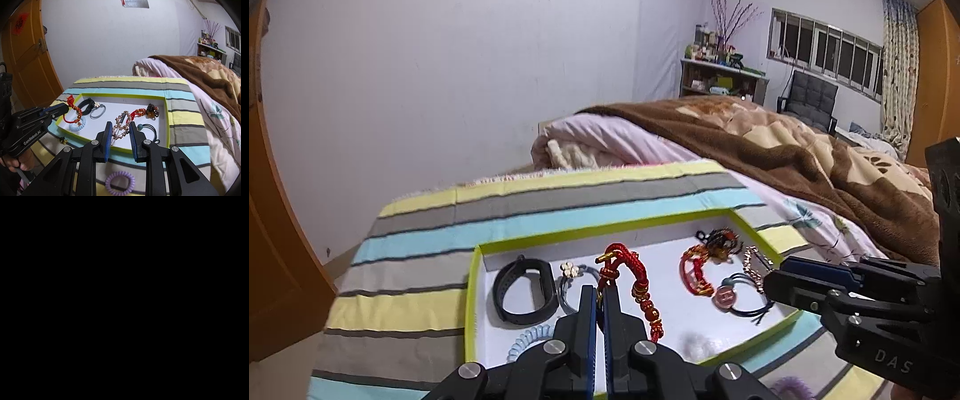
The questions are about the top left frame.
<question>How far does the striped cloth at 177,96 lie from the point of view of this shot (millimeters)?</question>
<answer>261 mm</answer>
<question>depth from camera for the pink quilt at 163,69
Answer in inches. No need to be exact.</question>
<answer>19 in</answer>
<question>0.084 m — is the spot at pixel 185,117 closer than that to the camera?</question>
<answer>nope</answer>
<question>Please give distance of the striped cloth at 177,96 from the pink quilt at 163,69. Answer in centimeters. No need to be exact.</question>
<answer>29 cm</answer>
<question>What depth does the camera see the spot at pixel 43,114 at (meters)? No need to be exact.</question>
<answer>0.12 m</answer>
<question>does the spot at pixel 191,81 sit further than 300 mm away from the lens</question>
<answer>yep</answer>
